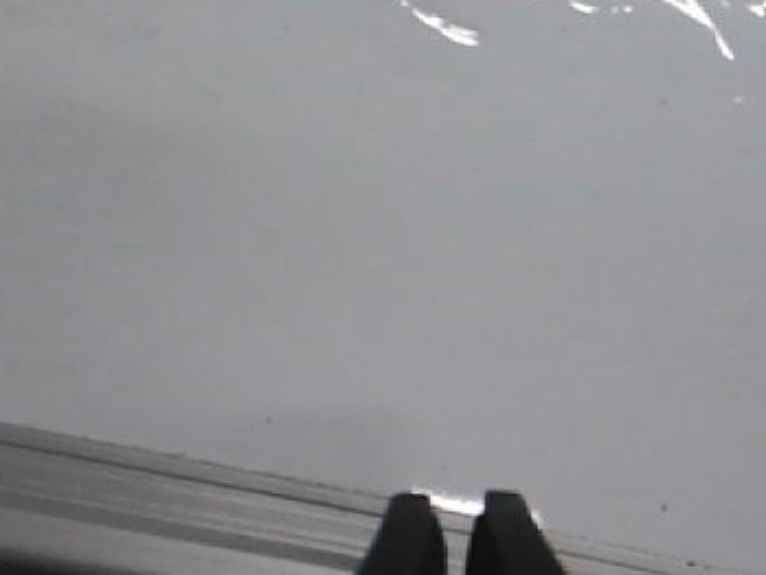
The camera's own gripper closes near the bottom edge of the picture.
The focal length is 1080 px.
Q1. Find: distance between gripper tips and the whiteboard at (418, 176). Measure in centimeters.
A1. 8.0 centimeters

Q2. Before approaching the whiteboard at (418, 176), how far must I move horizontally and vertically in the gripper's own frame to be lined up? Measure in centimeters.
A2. 0.6 centimeters left, then 2.2 centimeters up

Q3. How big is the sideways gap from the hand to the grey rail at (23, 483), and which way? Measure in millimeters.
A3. 65 millimeters left

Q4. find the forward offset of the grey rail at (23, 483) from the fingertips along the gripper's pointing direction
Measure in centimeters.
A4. 4.6 centimeters

